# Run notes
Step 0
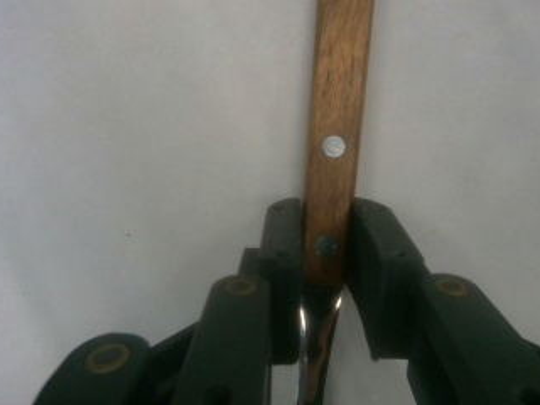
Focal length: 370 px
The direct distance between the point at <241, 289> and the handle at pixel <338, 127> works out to 2.1 inches.
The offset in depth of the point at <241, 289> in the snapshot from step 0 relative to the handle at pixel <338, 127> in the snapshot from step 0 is -1.2 inches.
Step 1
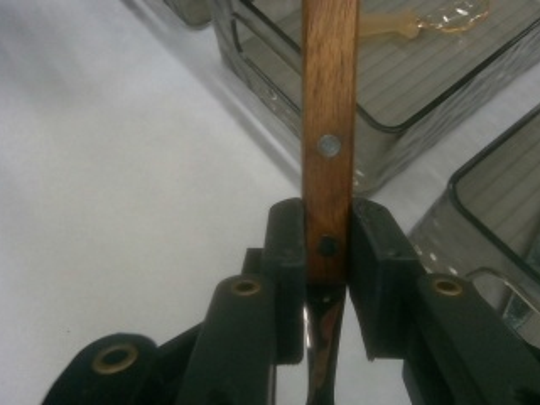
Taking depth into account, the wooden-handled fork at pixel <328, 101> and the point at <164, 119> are 7.6 inches apart.
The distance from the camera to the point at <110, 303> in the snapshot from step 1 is 8.2 inches.
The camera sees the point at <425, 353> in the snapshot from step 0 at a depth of 2.5 inches.
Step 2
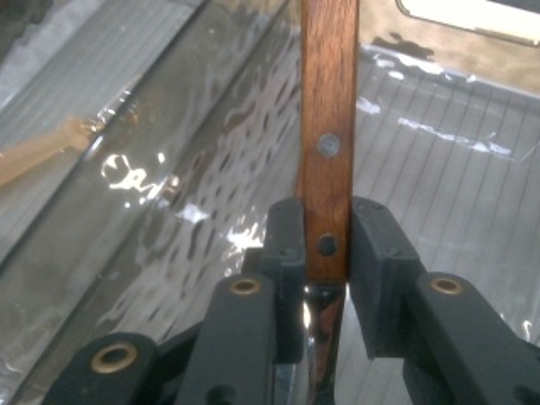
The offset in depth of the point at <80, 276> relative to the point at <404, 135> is -2.1 inches.
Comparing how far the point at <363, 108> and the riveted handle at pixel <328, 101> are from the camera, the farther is the point at <363, 108>.
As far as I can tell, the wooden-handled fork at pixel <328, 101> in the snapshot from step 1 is 3.2 inches from the camera.
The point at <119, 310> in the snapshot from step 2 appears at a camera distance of 5.1 inches.
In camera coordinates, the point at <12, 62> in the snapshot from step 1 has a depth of 10.9 inches.
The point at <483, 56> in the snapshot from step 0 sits 4.2 inches from the camera.
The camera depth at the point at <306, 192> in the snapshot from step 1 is 3.3 inches.
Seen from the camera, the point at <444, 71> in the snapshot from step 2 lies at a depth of 8.7 inches.
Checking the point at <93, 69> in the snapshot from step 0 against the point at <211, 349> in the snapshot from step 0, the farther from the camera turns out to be the point at <93, 69> in the snapshot from step 0.
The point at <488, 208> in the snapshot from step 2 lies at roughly 7.2 inches from the camera.
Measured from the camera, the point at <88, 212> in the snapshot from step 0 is 4.6 inches away.
